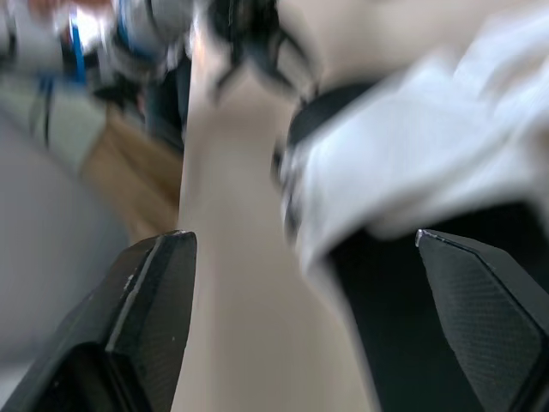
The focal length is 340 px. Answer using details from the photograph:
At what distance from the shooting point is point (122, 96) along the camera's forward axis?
401 mm

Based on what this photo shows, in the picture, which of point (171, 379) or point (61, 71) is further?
point (61, 71)

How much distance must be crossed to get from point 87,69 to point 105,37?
40 mm

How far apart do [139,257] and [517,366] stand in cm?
7.7

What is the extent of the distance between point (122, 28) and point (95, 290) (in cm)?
35.5

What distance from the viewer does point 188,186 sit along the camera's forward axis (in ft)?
1.047

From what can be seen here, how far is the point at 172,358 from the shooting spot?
7.2cm

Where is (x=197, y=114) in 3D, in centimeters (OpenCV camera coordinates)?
(-9.7, -11.5, 41.3)

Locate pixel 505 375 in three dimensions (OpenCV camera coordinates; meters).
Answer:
(0.044, 0.033, 0.064)

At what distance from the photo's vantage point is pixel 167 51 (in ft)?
1.166

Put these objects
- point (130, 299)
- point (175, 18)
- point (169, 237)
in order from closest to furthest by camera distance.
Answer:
point (130, 299)
point (169, 237)
point (175, 18)

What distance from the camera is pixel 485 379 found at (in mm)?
70

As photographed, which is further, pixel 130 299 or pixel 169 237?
pixel 169 237

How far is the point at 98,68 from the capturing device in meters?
0.363

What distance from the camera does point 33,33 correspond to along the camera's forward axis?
323mm

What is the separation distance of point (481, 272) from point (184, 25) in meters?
0.340

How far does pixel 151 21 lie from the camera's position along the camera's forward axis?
0.316 meters

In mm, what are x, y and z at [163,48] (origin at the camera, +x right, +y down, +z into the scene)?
(-118, -166, 346)

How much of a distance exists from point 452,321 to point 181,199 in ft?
0.884

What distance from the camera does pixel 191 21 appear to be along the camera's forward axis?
31.6 cm

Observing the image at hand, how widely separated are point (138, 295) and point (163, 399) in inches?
0.91

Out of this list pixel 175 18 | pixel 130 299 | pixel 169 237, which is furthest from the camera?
pixel 175 18

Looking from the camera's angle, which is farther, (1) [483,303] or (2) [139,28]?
(2) [139,28]
